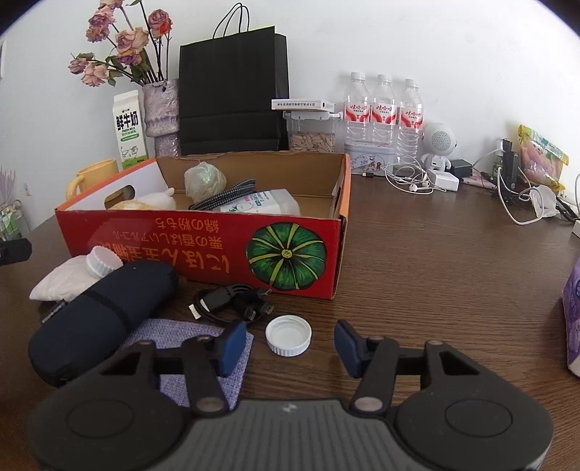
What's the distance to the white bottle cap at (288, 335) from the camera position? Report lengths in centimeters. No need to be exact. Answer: 18 cm.
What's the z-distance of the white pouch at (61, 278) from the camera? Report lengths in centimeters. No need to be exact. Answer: 20 cm.
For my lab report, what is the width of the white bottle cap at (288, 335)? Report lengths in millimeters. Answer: 31 mm.
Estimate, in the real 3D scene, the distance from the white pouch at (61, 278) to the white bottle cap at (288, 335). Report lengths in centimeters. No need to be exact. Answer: 24 cm.
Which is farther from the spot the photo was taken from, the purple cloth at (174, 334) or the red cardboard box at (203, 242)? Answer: The red cardboard box.
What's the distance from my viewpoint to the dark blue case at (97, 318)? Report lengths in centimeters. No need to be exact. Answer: 14 cm.
